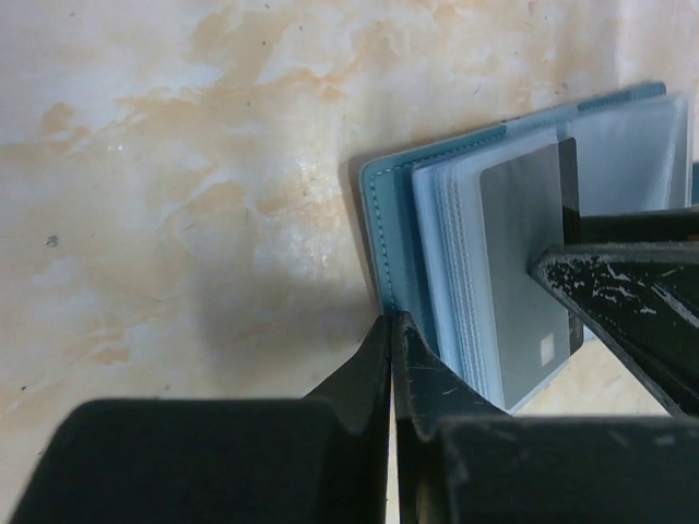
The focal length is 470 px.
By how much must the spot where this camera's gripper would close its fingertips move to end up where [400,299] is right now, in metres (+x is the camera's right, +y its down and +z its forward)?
(0.002, -0.007, 0.002)

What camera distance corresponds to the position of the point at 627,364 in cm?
14.0

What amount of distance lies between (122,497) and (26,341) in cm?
9.6

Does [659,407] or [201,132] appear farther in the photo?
[659,407]

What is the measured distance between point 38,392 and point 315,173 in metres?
0.084

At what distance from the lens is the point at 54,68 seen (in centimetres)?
10.2

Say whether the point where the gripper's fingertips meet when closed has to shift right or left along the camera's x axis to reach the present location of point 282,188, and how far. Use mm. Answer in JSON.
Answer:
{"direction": "left", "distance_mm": 32}

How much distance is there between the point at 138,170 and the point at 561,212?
0.139 meters

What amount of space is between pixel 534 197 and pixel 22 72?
0.143 metres

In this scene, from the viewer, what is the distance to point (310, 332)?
0.142 m

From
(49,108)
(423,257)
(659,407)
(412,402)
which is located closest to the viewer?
(412,402)

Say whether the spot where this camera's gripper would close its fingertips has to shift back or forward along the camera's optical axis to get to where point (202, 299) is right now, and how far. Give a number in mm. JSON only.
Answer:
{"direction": "back", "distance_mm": 23}

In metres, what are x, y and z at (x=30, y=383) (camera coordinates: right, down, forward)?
(-0.071, 0.027, 0.112)

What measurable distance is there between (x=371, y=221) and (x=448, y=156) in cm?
3.2

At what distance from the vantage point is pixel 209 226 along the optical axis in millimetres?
123

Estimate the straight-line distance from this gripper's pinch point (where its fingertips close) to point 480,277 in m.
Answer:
0.032

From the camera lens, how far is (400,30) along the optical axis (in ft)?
0.446

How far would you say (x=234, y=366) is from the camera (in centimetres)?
13.3

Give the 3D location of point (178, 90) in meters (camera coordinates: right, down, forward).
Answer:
(-0.039, -0.040, 0.113)

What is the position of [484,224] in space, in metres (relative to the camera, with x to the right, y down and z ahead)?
(0.043, -0.012, 0.148)

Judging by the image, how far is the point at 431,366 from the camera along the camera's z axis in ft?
0.321

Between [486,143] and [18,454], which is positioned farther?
[486,143]

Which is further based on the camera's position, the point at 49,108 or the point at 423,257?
the point at 423,257

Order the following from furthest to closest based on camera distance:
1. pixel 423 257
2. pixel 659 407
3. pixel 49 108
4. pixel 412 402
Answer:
pixel 659 407
pixel 423 257
pixel 49 108
pixel 412 402

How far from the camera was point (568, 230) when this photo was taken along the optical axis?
17.2cm

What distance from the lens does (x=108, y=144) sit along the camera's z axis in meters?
0.109

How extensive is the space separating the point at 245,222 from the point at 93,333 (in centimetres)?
4.4
